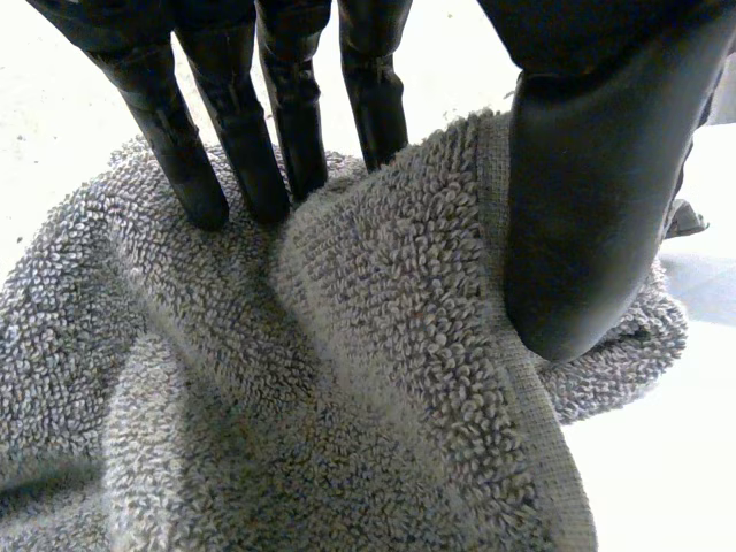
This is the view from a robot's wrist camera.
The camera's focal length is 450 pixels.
Input: So how far away from us is pixel 408,89 in this picture, in millimeters? Tell me briefly.
Output: Along the camera's viewing axis, pixel 408,89 is 698 millimeters out.
Input: what depth is pixel 115,120 at
In millimeters, please. Tell me briefly.
Output: Pixel 115,120 sits 563 millimeters from the camera.
Input: Estimate the depth separation of pixel 461,21 relative to pixel 25,142. In millimeters, please. Tell me briefly.
Output: With pixel 25,142 set to zero depth, pixel 461,21 sits at 174 millimeters.
Input: From this vantage point, how far off is pixel 120,101, in millimeters? Tell me briefly.
Output: The range from the camera to pixel 120,101 is 561 millimeters.
Input: How far does pixel 86,125 lie from the point of view of this shot, in millimeters? Tell me briefly.
Output: The camera is separated from pixel 86,125 by 553 millimeters.
Input: What's the length of the vector from pixel 120,101 to pixel 115,120, in millimeters? Tell me briefly.
Output: Pixel 115,120 lies at a distance from pixel 120,101 of about 24 millimeters.
Input: Camera-to-pixel 10,142 range, in millimeters? Tell me briefly.
Output: Pixel 10,142 sits 529 millimeters from the camera.
Input: How far is pixel 86,125 from pixel 25,142, in millimeters? Tell me briefly.
Output: The straight-line distance between pixel 86,125 and pixel 25,142 is 69 millimeters.
